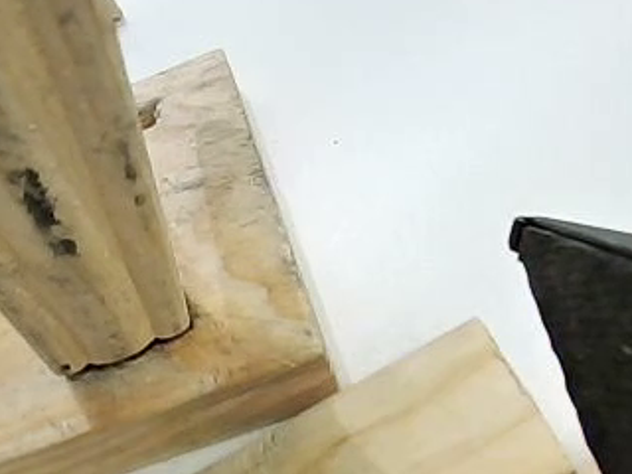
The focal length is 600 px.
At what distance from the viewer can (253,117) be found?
0.765ft

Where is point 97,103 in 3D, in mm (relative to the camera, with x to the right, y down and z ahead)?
(-36, -22, 93)

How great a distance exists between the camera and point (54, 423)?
14.7cm

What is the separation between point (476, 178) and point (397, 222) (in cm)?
2.8

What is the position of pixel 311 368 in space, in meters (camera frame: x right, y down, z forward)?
(-0.002, 0.032, 0.149)

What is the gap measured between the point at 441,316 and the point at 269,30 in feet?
0.516

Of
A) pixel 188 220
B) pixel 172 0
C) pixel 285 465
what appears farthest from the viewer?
pixel 172 0

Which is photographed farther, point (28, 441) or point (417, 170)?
point (417, 170)

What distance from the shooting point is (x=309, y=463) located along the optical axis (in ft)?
0.456

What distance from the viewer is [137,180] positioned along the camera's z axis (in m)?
0.111

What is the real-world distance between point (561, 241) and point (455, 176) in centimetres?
10.7

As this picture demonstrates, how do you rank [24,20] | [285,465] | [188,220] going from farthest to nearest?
[188,220]
[285,465]
[24,20]

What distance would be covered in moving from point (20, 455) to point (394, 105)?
0.531 ft

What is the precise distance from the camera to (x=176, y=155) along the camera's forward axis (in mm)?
191

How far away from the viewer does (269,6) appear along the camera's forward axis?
27.5 centimetres

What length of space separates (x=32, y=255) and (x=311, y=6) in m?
0.197

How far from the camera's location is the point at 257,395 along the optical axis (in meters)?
0.151

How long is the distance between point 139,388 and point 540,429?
0.090m

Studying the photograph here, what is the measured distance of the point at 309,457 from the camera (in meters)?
0.139

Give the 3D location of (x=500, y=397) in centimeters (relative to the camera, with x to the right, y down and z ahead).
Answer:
(3.8, 3.4, 13.6)

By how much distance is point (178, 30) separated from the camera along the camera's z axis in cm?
28.3

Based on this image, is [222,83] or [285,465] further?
[222,83]

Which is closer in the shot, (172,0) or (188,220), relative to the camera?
(188,220)
